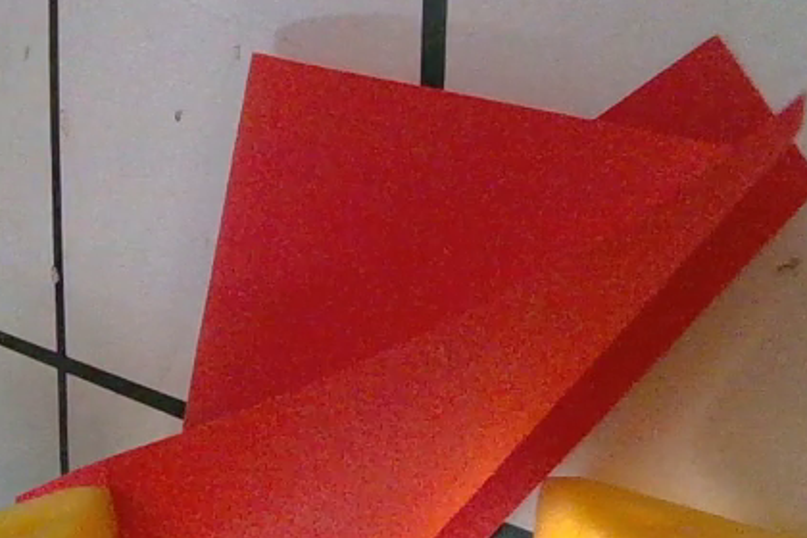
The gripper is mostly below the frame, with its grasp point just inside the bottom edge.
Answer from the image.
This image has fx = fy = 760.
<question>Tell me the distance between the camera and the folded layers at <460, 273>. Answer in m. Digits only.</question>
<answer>0.097</answer>
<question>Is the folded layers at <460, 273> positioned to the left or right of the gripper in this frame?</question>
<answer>right</answer>
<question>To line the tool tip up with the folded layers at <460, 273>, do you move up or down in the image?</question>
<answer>up</answer>
